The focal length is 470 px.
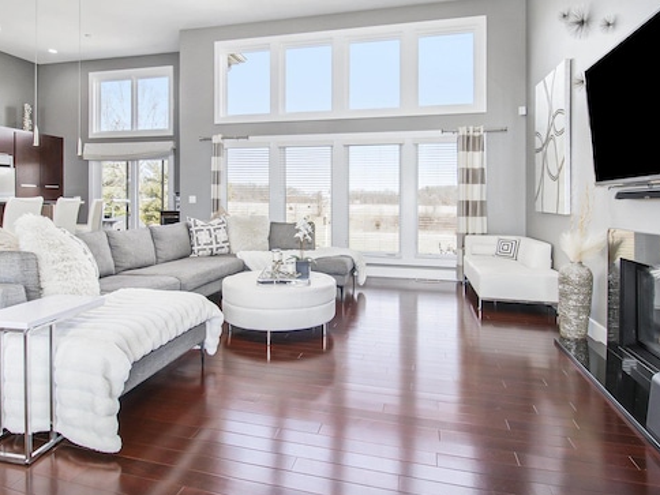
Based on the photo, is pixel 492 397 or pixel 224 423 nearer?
pixel 224 423

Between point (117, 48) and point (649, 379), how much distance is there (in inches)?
339

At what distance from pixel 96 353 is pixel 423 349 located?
2333mm

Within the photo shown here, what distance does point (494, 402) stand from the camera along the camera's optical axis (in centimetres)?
264

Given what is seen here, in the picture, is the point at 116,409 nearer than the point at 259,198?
Yes

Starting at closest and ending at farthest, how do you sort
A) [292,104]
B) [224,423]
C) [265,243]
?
[224,423] < [265,243] < [292,104]

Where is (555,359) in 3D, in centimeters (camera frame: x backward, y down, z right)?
(-342, 77, 155)

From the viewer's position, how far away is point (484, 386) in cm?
287

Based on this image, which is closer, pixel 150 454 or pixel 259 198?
pixel 150 454

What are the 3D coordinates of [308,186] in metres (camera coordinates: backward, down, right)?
(-7.09, -0.93, -0.33)

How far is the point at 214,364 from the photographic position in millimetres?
3114

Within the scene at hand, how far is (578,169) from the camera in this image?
170 inches

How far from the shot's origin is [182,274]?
13.8ft

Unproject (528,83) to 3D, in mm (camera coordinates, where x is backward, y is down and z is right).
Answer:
(-6175, -2091, 2514)

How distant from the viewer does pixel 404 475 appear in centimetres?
191

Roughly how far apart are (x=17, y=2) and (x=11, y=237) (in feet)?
17.2

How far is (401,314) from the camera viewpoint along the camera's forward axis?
4.64 m

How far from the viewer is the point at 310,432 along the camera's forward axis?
2.23 meters

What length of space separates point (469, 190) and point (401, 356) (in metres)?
3.61

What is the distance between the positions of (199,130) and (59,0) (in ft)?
8.18

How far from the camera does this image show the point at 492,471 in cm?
196

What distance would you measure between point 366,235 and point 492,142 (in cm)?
212

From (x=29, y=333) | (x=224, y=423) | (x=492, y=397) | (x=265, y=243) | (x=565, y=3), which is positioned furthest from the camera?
(x=265, y=243)
